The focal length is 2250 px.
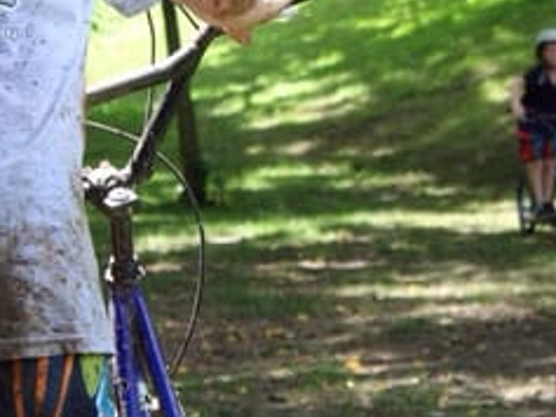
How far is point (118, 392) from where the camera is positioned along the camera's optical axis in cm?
384

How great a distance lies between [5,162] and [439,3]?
31.8 m

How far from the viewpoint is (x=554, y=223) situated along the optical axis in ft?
57.6

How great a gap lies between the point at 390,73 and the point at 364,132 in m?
3.40

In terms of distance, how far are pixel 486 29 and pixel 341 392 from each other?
21.3 metres

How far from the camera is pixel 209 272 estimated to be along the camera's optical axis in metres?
15.9

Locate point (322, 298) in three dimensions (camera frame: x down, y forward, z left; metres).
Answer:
(0.58, 14.44, -0.29)

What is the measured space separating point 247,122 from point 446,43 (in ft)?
10.8

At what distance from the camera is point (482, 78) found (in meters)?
29.0

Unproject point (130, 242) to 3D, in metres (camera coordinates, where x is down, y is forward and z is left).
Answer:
(0.06, 3.80, 0.25)

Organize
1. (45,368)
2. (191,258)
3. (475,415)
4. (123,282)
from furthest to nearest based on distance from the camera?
(191,258), (475,415), (123,282), (45,368)

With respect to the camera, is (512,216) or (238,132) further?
(238,132)

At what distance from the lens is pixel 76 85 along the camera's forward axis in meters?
3.30

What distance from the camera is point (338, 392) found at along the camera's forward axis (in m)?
10.7

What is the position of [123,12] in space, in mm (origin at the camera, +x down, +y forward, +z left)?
(-293, 3366, 232)

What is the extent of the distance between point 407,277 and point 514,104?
9.07 ft

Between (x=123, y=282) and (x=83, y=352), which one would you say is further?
(x=123, y=282)

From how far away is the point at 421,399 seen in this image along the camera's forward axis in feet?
34.3

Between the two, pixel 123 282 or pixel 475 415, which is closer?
pixel 123 282

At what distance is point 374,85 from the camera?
30662mm

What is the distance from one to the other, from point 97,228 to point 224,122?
39.9 ft

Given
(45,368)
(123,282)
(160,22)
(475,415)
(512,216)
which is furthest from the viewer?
(160,22)

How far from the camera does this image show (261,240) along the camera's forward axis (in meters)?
18.3
